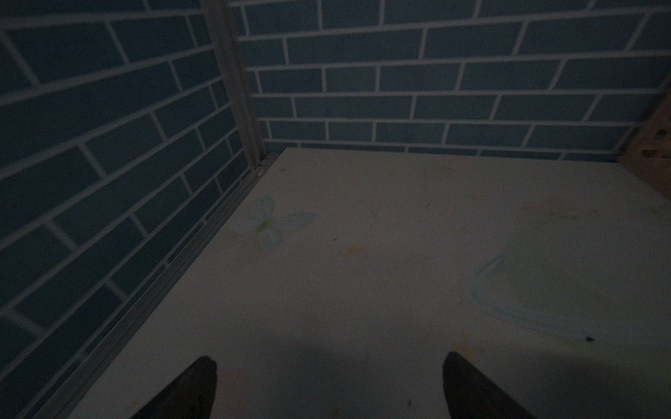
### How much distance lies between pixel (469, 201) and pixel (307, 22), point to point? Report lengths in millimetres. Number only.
333

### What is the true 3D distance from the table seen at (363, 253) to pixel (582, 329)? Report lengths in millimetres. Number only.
191

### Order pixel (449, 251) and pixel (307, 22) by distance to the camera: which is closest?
pixel (449, 251)

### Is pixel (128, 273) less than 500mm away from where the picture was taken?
yes

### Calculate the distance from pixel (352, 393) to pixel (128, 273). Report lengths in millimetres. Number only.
304

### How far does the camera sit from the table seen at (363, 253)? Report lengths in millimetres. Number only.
264

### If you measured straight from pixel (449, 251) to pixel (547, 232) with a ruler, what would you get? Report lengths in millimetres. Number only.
120

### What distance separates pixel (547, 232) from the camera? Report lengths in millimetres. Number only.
269

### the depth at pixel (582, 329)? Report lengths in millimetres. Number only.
192

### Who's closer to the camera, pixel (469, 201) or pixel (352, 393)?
pixel (352, 393)

